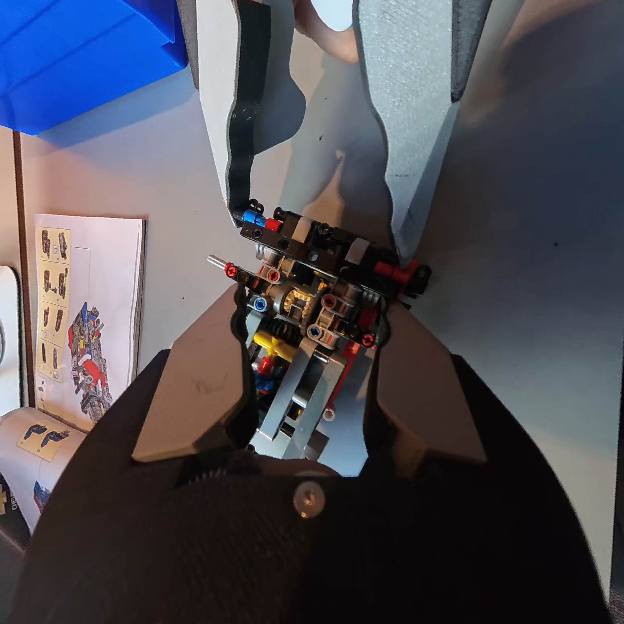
farther from viewpoint the blue bin @ (80, 57) vs the differential gear @ (297, 301): blue bin
depth reading for the sub-assembly @ (324, 236) (metres): 0.14
the long grey Lego chassis @ (297, 384) vs point (51, 332) closest: long grey Lego chassis @ (297, 384)
the sub-assembly @ (324, 236) distance from the long grey Lego chassis @ (297, 384) (metres): 0.08
camera depth of point (329, 40) (metres): 0.12
